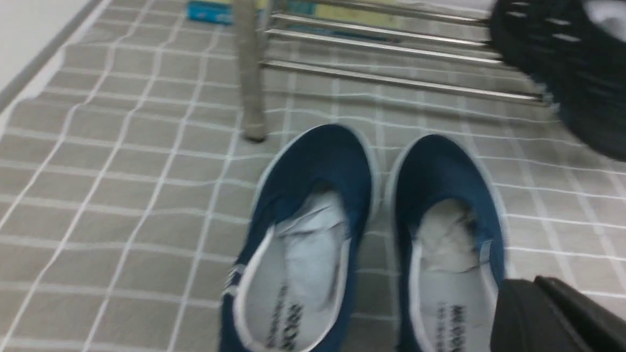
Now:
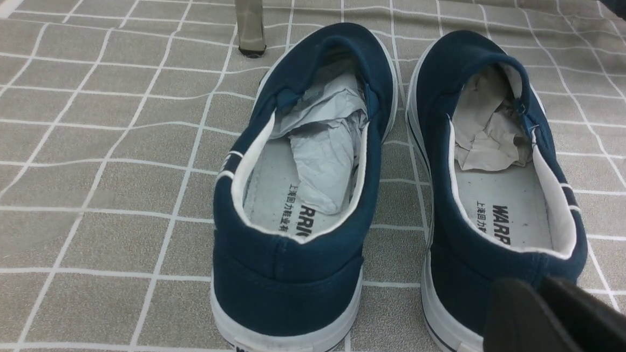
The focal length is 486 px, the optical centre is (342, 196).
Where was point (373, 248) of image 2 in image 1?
[351, 336]
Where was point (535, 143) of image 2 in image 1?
[487, 261]
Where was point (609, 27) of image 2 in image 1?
hidden
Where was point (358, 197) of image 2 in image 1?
[337, 311]
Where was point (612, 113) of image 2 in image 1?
[566, 208]
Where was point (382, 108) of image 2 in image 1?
[362, 217]
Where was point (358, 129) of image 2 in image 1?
[340, 239]
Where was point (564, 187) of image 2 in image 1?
hidden
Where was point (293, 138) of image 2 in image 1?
[286, 237]
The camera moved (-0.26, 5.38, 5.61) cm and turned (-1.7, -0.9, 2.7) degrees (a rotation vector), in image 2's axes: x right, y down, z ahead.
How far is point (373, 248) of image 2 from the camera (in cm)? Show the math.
Match in image 1: (351, 336)
Lens distortion: small
Without the rotation = (351, 336) rotated by (1.7, 0.9, -2.7) degrees = (365, 320)
Disparity in y = 320 - 248 = 72 px
Pixels from centre = 320 - 196 = 124 px
Depth = (focal length · move down - pixels from centre · move ahead) / disparity = (486 · 5.38 - 124 · 5.61) / 72 = (2614.68 - 695.64) / 72 = 1919.04 / 72 = 26.7 cm
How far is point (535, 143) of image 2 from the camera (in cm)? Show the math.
Match in image 1: (487, 261)
Lens distortion: small
Without the rotation = (487, 261) rotated by (1.7, 0.9, -2.7) degrees = (497, 240)
Disparity in y = 240 - 143 = 97 px
Pixels from centre = 240 - 196 = 44 px
Depth = (focal length · move down - pixels from centre · move ahead) / disparity = (486 · 5.38 - 44 · 5.61) / 97 = (2614.68 - 246.84) / 97 = 2367.84 / 97 = 24.4 cm
